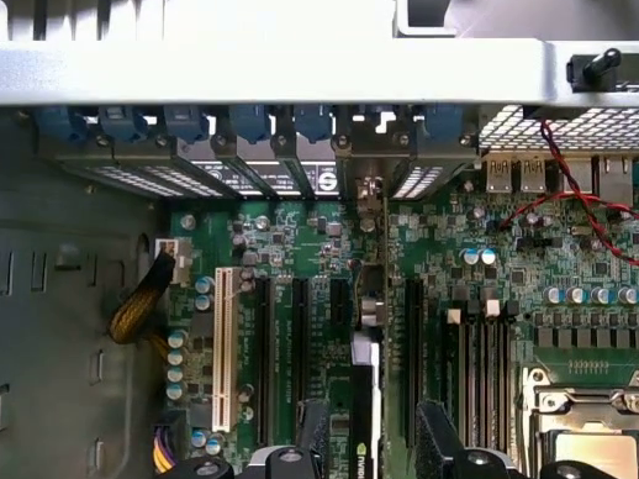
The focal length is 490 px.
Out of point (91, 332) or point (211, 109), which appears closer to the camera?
point (211, 109)

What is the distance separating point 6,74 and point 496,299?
0.231 metres

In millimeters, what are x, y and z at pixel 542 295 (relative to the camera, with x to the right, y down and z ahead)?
(122, 31, 262)

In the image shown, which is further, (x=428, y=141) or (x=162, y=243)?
(x=162, y=243)

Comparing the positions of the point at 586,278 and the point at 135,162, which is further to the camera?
the point at 586,278

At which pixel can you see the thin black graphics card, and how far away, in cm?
(363, 427), 19.5 cm

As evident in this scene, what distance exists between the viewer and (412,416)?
261 mm

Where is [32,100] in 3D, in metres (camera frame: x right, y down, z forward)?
(-0.073, -0.035, 0.124)

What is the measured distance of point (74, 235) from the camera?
195mm

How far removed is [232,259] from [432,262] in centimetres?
11.1

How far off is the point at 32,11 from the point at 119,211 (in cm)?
17.2

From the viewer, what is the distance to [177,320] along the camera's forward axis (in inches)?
10.77

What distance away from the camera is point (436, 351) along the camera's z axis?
26.4 centimetres

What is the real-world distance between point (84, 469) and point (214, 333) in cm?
8.7

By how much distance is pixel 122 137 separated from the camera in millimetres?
158

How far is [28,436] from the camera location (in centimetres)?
16.9

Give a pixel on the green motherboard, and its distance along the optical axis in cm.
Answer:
[310,241], 27.2 cm

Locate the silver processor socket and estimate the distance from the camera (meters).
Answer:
(590,427), 0.252 meters

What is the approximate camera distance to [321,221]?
0.270m

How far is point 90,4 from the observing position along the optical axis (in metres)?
0.304
